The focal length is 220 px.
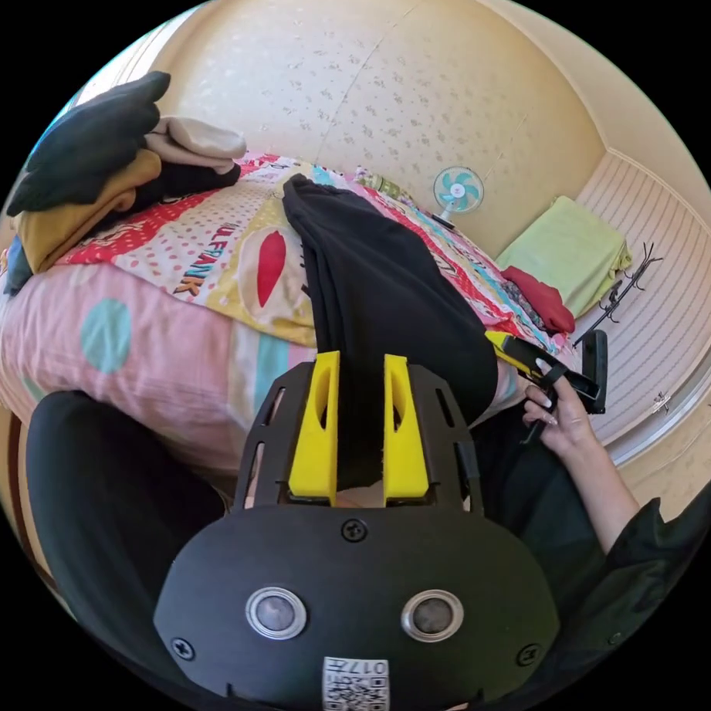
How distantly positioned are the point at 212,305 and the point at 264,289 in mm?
52

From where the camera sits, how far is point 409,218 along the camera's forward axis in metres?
0.92

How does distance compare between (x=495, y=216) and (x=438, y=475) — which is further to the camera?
(x=495, y=216)

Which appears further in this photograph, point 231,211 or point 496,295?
point 496,295

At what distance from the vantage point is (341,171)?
49.43 inches

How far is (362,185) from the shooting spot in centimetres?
118.8

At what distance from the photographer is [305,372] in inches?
4.16

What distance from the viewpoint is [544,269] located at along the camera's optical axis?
153.0 cm

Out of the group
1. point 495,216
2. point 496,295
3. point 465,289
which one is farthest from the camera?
point 495,216

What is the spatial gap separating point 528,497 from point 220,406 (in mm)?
451

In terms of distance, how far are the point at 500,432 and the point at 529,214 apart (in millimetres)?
2527

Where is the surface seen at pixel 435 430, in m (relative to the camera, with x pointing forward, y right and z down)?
(0.078, 0.031, 0.029)

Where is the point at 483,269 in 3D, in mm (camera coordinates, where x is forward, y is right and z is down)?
(869, 598, -411)

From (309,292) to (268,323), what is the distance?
2.43 inches

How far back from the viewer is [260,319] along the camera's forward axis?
17.4cm

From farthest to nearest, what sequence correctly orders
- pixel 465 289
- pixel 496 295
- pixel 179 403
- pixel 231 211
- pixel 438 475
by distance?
1. pixel 496 295
2. pixel 465 289
3. pixel 231 211
4. pixel 179 403
5. pixel 438 475

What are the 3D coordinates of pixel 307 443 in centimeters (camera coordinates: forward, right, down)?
(7.4, -1.8, 3.2)

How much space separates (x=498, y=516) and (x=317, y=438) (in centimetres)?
40.4

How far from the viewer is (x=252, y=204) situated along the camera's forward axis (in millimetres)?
340

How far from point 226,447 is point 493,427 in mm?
527

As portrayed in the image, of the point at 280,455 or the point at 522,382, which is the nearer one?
the point at 280,455

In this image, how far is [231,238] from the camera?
0.23 meters

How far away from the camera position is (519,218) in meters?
1.60
